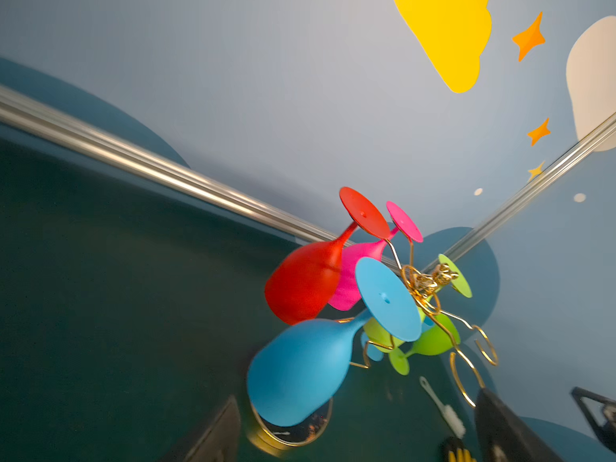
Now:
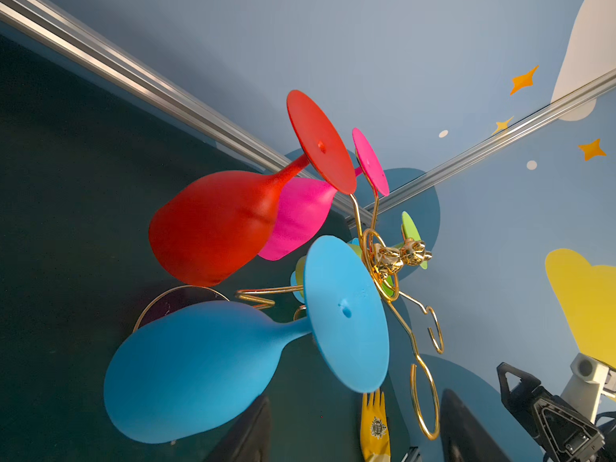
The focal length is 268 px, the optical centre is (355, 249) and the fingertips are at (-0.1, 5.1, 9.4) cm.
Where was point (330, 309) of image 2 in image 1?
[375, 298]
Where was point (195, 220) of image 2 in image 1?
[291, 278]
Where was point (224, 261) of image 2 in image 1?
[311, 302]
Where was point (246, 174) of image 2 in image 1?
[319, 242]
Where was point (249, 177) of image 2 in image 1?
[320, 243]
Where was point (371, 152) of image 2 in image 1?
[404, 214]
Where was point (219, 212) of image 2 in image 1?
[305, 269]
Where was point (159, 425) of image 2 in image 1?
[284, 404]
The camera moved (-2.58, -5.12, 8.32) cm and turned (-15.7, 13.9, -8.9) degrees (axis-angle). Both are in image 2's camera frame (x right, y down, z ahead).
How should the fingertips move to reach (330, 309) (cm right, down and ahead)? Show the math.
Same point in image 1: (375, 298)
Lens distortion: small
Without the rotation = (375, 298) rotated by (15.7, -13.9, 8.9) degrees = (307, 221)
Parallax in y = 221 − 309 = -88 px
Pixels from centre = 221 − 249 = -28 px
Depth = (focal length × move down − pixels from centre × move ahead) ÷ parallax = (268 × (-5.12) − (-28) × 8.32) ÷ (-88) = (-1372.16 − (-232.96)) ÷ (-88) = -1139.2 ÷ (-88) = 12.9 cm
Right of the camera ≈ -1.2 cm
Down from the camera ≈ 2.7 cm
From the fingertips = (right, down, depth) − fingertips = (-1.2, 2.7, 12.9) − (-0.1, 5.1, 9.4) = (-1.1, -2.4, 3.5) cm
Would closing now pinch that exact spot? no
